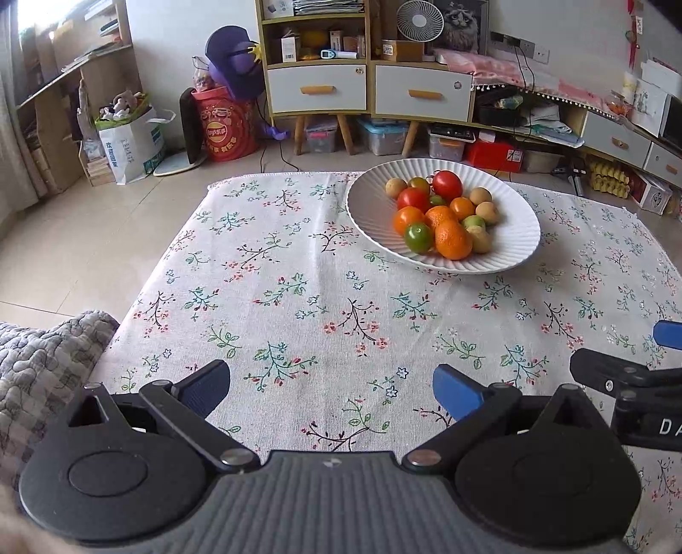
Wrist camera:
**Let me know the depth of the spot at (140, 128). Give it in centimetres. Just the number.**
108.8

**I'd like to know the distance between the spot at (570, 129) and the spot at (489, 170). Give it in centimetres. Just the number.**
43.3

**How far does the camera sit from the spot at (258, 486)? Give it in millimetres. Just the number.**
51

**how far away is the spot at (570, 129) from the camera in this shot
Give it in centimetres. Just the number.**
88.3

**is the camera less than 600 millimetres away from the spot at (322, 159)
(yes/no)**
No.

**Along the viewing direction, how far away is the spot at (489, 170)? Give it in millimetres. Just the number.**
1096

